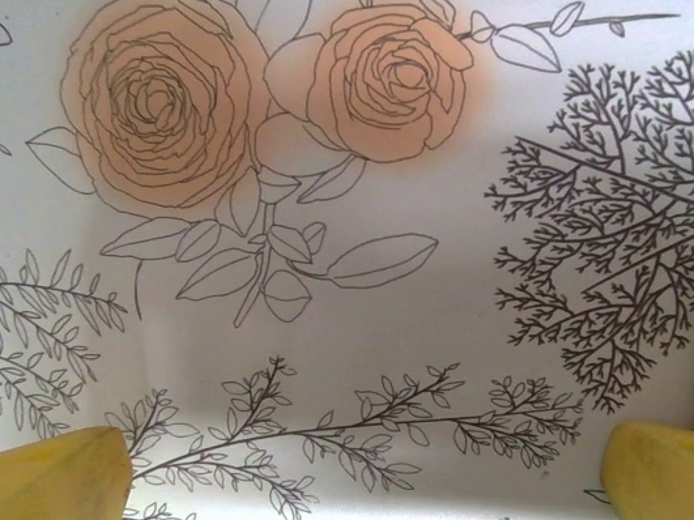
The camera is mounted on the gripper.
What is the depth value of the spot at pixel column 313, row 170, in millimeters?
Looks like 91 mm.
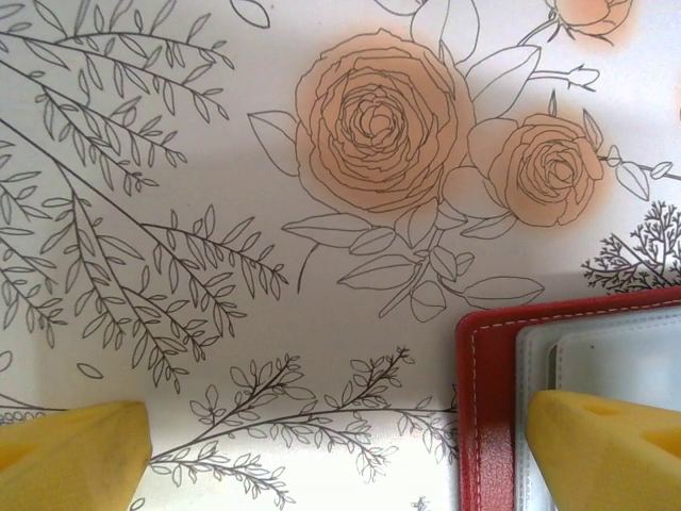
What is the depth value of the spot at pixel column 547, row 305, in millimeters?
Looks like 96 mm.
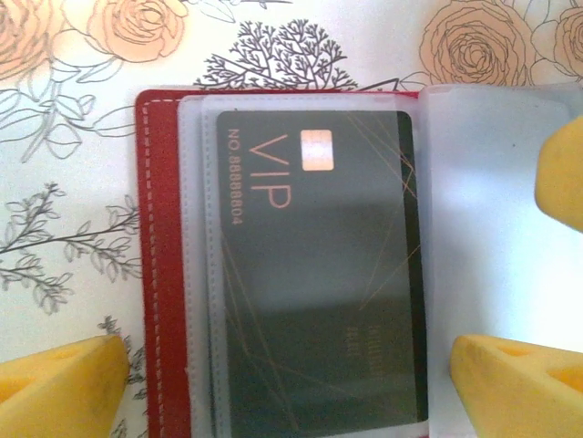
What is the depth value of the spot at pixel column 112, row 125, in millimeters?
Looks like 101 mm.
